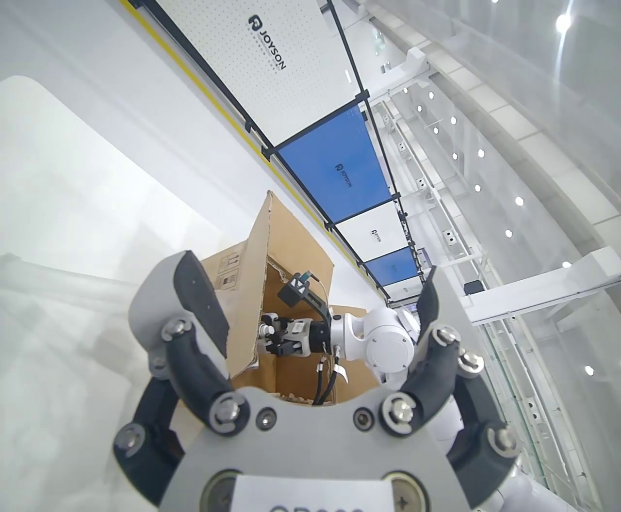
> please estimate depth for the point at (371,222)
The camera is 3.33 m from the point at (371,222).
> If I'm looking through this camera, how far away is the white perforated panel near (271,72)?
Its depth is about 1.79 m.
> As seen in the photo, which lies farther from the camera: the point at (275,505) or the point at (73,120)?
The point at (73,120) is more distant.
> What's the camera depth reading for the point at (372,248)?
Close to 3.82 m.
> In this photo, does the point at (500,198) lie less than 2.2 m from the point the shot was taken from? True or false?
false
